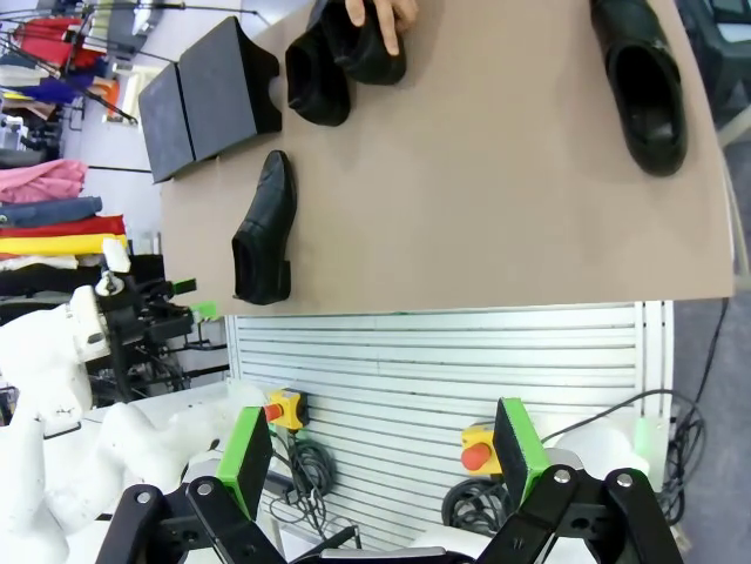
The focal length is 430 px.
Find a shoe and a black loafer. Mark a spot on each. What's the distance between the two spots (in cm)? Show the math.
Shoe: at (259, 241), depth: about 67.6 cm
Black loafer: at (358, 49), depth: about 51.3 cm
Gap across the image: about 29.5 cm
Depth gap = 67.6 - 51.3 = 16.3 cm
Distance = sqrt(gap across the image^2 + depth gap^2) = sqrt(29.5^2 + 16.3^2) = 33.7 cm
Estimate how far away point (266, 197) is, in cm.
70.0
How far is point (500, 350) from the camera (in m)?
0.670
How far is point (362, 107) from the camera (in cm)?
63.1
